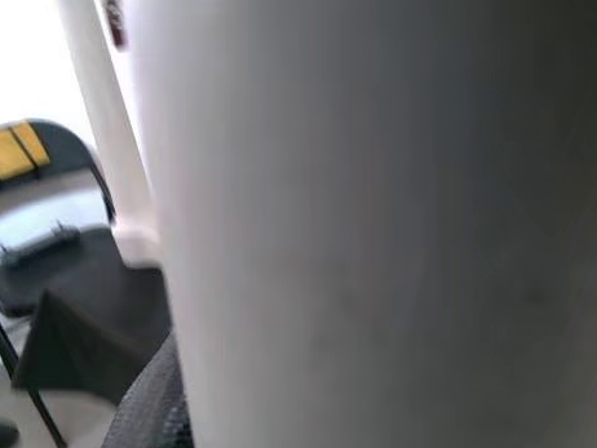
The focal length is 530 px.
Query: camera to the point at (212, 57) distance pls
Measure in millimetres.
Result: 49 mm.
Query: Estimate the distance between the camera and the held leg at (437, 226). Measure in millimetres.
Result: 47 mm.
Query: Please tell me the depth of the point at (292, 329) as seen from the camera. Measure in millimetres.
Result: 55 mm.
Query: Is the camera more than 100 mm away from the point at (593, 284)?
Result: Nope.
Query: Camera distance of the point at (225, 395)? Measure in millimetres.
Result: 62 mm.
